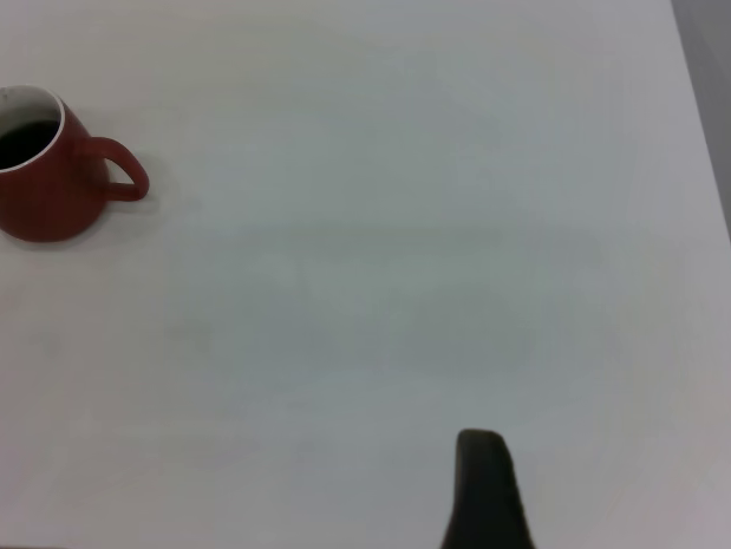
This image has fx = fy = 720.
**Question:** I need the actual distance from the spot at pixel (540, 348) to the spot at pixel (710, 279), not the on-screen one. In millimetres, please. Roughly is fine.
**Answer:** around 142mm

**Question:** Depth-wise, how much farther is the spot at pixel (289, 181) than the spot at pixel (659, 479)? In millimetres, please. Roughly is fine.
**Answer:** around 117mm

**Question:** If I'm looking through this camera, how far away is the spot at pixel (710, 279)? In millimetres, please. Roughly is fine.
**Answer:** around 537mm

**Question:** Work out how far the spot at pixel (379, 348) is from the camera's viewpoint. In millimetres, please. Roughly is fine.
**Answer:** around 509mm

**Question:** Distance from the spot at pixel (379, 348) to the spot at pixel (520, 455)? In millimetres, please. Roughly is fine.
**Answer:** around 118mm

